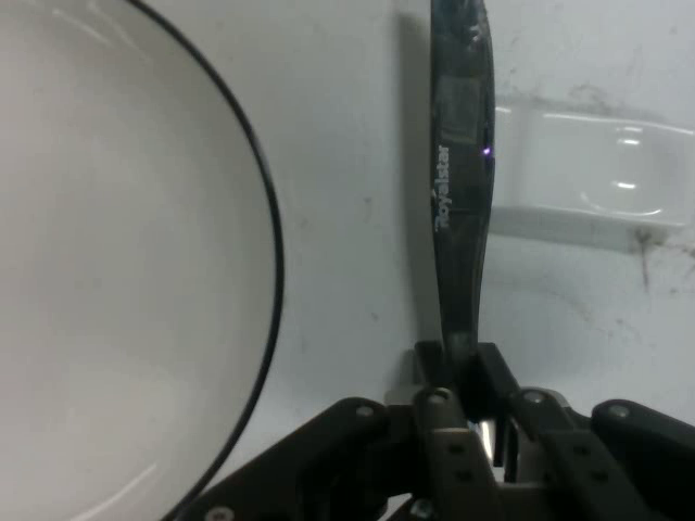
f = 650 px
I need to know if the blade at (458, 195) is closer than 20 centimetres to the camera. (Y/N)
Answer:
Y
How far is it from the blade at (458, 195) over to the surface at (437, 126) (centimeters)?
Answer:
1.9 centimetres
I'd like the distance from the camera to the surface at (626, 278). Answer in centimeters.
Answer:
21.7 centimetres
